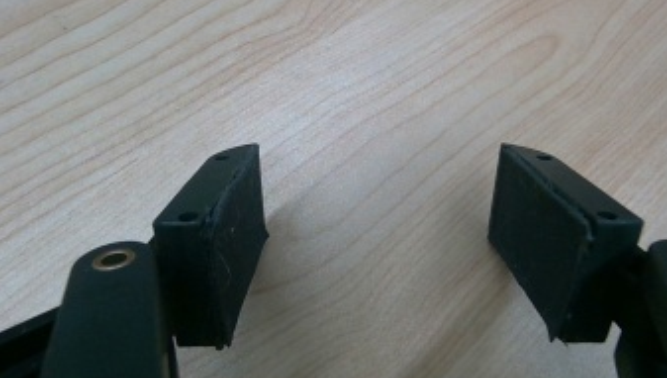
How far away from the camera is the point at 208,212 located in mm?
70

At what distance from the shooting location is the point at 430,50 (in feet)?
0.435

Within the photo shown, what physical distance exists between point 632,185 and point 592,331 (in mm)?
62

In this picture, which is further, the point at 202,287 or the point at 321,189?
the point at 321,189

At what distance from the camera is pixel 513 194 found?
86 millimetres

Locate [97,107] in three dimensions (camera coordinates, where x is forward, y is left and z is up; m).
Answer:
(0.125, 0.067, 0.023)

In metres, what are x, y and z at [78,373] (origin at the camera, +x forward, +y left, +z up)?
(0.048, 0.028, -0.020)

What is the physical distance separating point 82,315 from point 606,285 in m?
0.076

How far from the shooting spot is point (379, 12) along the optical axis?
140mm

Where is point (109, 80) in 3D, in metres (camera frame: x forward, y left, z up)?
(0.129, 0.066, 0.032)

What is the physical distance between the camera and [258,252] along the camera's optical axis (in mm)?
102

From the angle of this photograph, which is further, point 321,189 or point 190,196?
point 321,189

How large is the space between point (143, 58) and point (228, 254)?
85 millimetres

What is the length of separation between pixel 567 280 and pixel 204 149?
92mm

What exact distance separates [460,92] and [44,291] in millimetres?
119

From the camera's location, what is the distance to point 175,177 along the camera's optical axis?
11.5 centimetres

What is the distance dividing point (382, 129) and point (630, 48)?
86 mm

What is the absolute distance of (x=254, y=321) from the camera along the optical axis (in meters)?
0.098

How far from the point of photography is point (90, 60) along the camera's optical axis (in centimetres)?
13.3

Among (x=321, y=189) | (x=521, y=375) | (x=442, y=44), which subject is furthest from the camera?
(x=442, y=44)

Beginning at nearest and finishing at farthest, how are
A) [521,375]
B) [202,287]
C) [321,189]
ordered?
1. [202,287]
2. [521,375]
3. [321,189]

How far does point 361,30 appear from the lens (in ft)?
0.448

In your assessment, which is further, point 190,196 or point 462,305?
point 462,305
